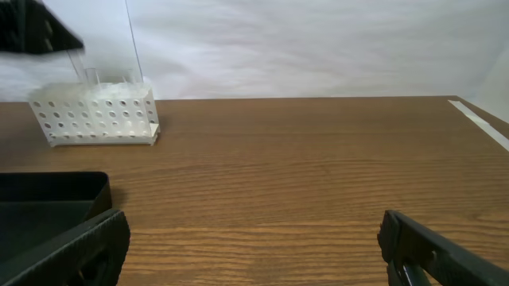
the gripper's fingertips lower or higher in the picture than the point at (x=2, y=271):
higher
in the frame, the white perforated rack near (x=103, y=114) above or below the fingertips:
above
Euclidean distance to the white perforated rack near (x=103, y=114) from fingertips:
16.3 in
